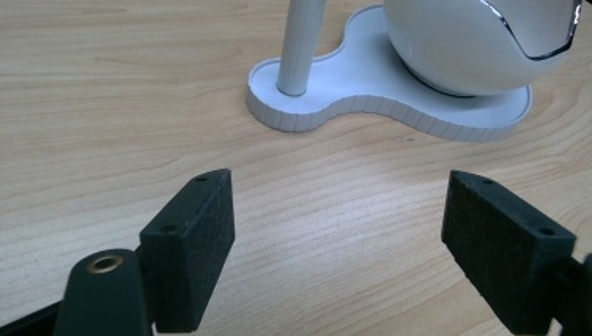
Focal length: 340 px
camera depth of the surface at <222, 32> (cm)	28
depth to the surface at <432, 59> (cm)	22
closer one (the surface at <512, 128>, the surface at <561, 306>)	surface at <561, 306>
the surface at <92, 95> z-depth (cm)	21
